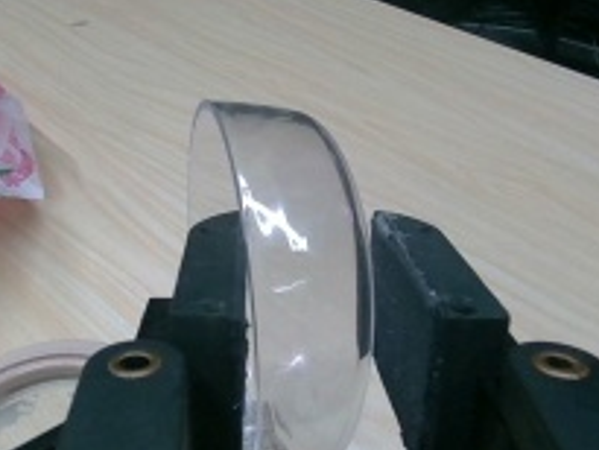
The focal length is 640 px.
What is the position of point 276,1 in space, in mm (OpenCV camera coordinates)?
(-23, -205, 582)

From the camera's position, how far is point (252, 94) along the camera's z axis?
0.461 m

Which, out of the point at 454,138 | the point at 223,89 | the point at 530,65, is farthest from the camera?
the point at 530,65

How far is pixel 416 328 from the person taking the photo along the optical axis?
0.084m

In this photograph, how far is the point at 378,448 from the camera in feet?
0.861

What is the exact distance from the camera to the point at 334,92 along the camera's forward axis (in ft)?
1.535

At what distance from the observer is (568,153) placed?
424 mm

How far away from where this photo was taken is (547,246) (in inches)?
14.02

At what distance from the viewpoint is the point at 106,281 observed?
32.2 cm

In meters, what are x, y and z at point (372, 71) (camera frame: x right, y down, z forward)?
(0.055, -0.118, 0.492)

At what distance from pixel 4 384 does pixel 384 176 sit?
10.66 inches

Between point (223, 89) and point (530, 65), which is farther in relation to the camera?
point (530, 65)

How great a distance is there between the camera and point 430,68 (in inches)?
19.68

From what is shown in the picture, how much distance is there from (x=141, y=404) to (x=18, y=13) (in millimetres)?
582

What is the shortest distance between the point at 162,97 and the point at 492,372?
1.341 ft

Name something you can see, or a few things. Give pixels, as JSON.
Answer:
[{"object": "clear round lid", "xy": [287, 211]}]

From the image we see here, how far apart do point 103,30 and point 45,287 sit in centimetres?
29.3

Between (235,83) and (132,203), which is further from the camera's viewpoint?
(235,83)
